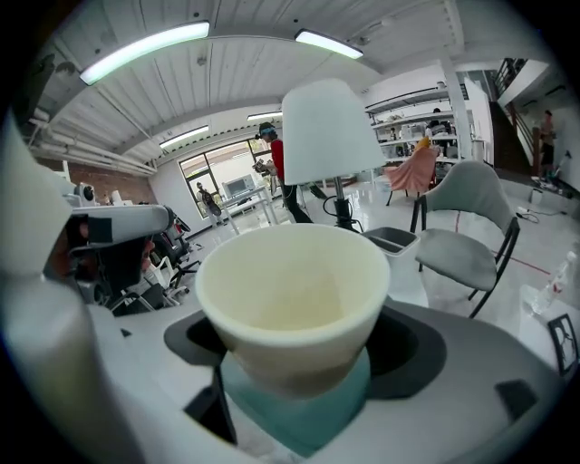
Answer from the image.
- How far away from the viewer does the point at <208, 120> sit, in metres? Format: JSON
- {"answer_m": 2.5}
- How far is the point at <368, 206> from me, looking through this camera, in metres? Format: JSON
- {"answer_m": 2.2}
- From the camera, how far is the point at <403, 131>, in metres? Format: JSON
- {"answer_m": 1.9}
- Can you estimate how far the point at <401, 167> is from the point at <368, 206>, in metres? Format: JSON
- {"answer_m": 0.9}
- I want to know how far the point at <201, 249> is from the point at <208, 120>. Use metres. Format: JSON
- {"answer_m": 3.2}
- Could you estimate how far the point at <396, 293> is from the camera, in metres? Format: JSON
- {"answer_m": 0.2}
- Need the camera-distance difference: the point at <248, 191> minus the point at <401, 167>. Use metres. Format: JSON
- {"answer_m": 0.7}
